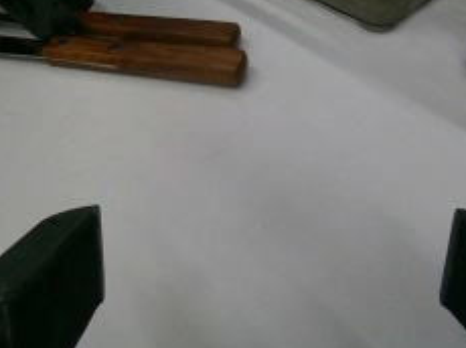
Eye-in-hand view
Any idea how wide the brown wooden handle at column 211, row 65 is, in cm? 1.6
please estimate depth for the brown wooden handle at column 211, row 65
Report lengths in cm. 19.0
